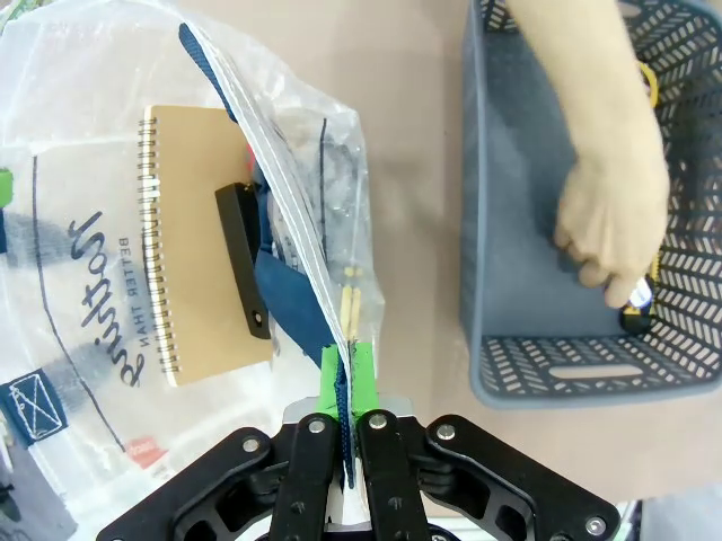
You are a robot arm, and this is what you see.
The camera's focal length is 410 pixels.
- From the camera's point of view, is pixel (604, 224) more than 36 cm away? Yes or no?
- No
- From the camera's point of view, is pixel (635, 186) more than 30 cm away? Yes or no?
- No
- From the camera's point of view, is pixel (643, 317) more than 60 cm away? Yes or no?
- No
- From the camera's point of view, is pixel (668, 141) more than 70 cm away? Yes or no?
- No
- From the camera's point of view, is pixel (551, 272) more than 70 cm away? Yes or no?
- No
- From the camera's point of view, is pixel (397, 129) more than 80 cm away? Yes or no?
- No
